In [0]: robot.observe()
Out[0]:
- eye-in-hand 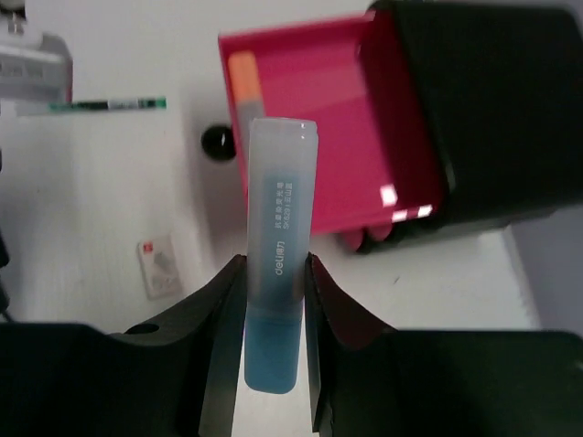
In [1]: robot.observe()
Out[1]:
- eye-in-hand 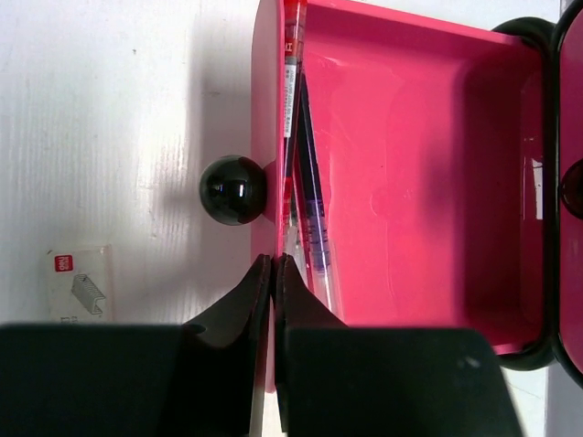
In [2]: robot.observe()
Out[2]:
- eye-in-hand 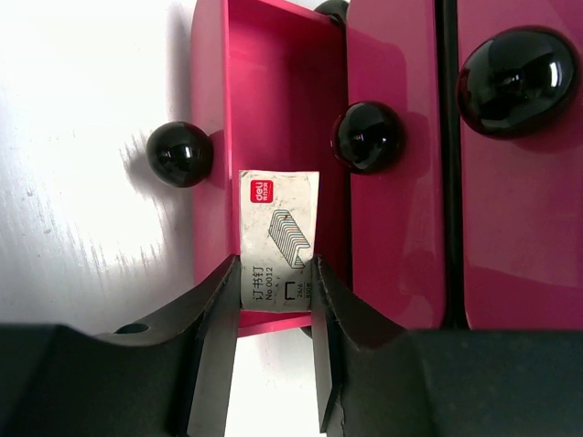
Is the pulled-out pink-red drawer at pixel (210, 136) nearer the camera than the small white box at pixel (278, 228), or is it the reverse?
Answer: the small white box
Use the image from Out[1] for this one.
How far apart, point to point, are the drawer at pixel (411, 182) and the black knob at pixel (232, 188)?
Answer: 11.5cm
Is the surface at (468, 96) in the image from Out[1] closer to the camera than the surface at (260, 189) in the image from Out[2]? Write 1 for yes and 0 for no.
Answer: 0
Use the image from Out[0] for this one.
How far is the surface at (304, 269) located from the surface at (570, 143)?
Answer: 27.5cm
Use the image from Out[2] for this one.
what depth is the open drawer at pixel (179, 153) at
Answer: 15.5cm
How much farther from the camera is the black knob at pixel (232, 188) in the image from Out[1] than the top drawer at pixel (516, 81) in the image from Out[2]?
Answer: 5.0cm
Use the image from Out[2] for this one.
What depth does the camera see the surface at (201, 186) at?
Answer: 17.6cm
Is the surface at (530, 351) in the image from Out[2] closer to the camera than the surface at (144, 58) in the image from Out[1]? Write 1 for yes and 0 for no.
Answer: 1
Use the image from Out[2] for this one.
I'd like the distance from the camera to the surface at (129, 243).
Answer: 18.3cm
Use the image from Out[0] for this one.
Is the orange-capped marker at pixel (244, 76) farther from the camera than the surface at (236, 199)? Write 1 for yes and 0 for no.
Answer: 0
